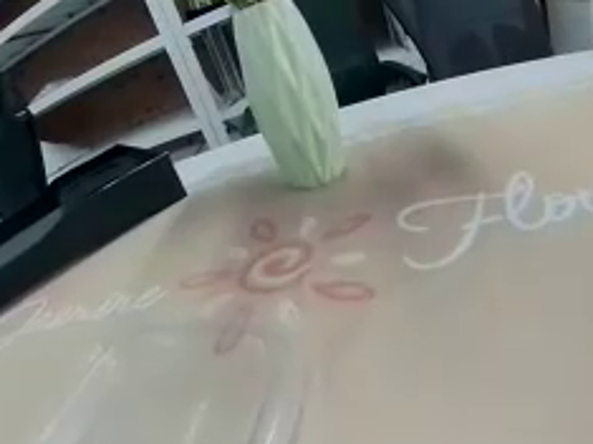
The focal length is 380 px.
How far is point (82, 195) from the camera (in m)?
0.415
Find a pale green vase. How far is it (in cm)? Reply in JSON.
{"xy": [288, 92], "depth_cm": 22.1}
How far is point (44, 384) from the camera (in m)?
0.191
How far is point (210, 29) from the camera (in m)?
1.885
